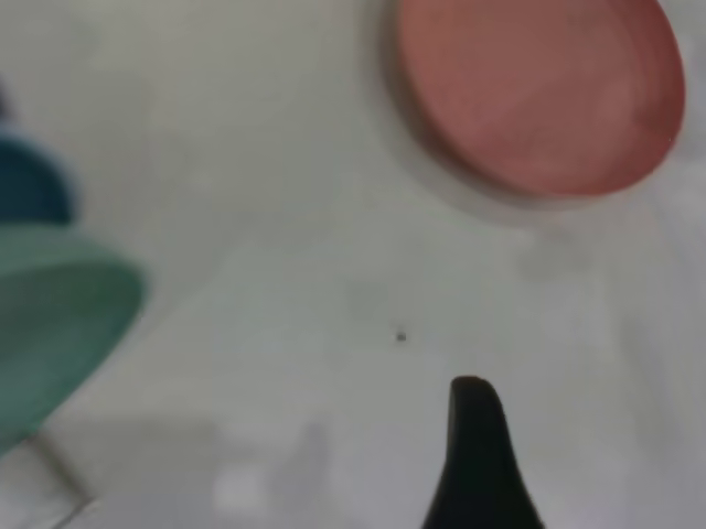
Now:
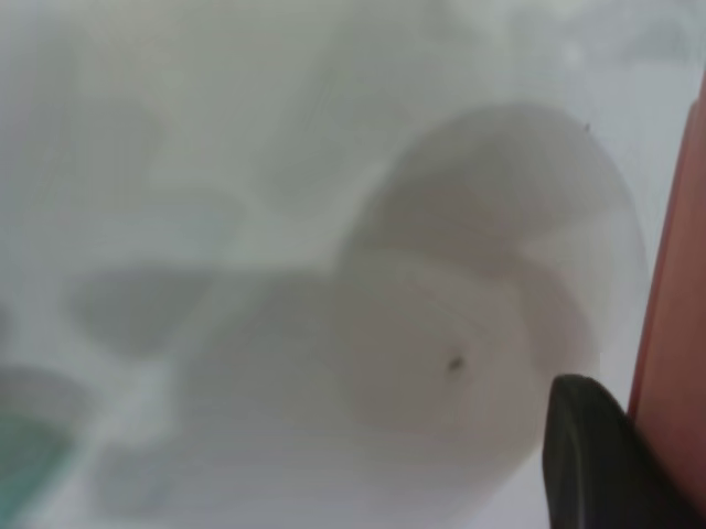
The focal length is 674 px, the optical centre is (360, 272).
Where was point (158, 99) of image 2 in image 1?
[209, 128]
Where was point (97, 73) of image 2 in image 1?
[169, 108]
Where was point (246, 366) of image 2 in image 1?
[265, 319]
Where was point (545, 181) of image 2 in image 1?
[484, 203]
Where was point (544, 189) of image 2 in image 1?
[484, 208]
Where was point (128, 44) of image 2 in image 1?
[191, 90]
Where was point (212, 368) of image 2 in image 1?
[240, 319]
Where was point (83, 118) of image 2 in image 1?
[157, 137]
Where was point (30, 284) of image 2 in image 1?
[113, 248]
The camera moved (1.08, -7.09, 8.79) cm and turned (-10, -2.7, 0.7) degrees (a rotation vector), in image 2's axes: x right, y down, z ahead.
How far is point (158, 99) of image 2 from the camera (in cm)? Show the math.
In image 1: (209, 128)
Lens distortion: small
With the camera's turn undone = (209, 128) rotated by (10, 2.7, -0.7) degrees = (232, 3)
Shift in y = 3 - 99 = -96 px
Pixels from centre = 3 - 272 = -269 px
Depth = (focal length * move down - pixels from centre * move ahead) / shift = (674 * (-7.09) - (-269) * 8.79) / (-96) = (-4778.66 - (-2364.51)) / (-96) = -2414.15 / (-96) = 25.1 cm
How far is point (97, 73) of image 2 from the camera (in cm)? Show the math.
In image 1: (169, 108)
Lens distortion: small
With the camera's turn undone = (169, 108) rotated by (10, 2.7, -0.7) degrees = (190, -18)
Shift in x = 190 - 97 = 93 px
Pixels from centre = 190 - 360 = -170 px
Depth = (focal length * move right - pixels from centre * move ahead) / shift = (674 * 1.08 - (-170) * 8.79) / 93 = (727.92 - (-1494.3)) / 93 = 2222.22 / 93 = 23.9 cm
